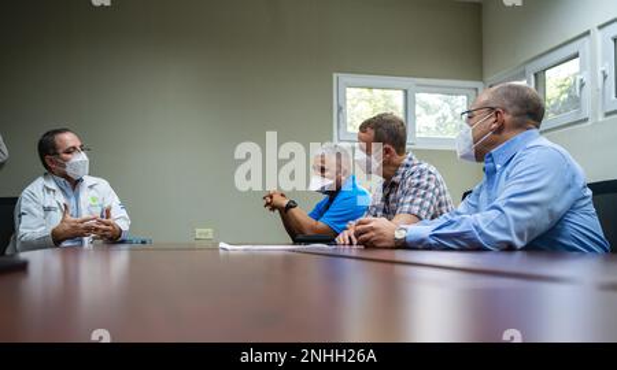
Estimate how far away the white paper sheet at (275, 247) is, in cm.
152.7
